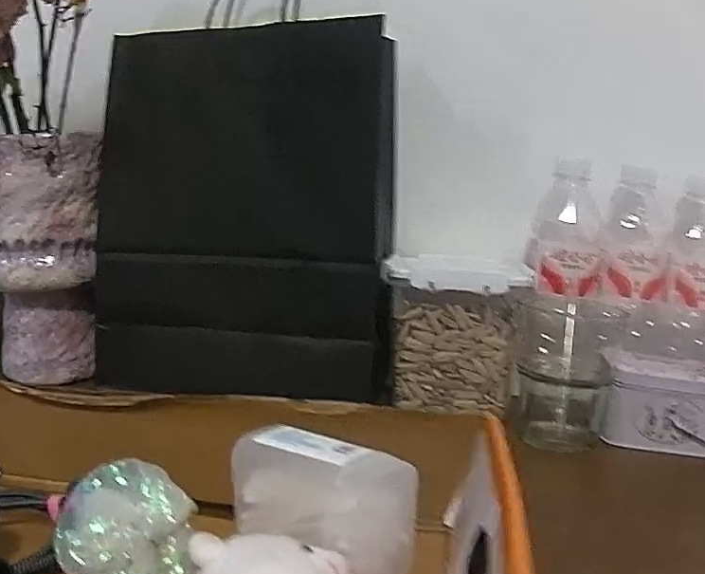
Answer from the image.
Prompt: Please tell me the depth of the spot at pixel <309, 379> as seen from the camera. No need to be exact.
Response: about 58 cm

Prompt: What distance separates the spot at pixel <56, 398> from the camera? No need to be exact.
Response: about 39 cm

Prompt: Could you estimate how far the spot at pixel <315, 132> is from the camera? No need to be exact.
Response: about 56 cm

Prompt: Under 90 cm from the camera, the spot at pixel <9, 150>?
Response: yes

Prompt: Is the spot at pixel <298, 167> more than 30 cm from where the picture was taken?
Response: yes

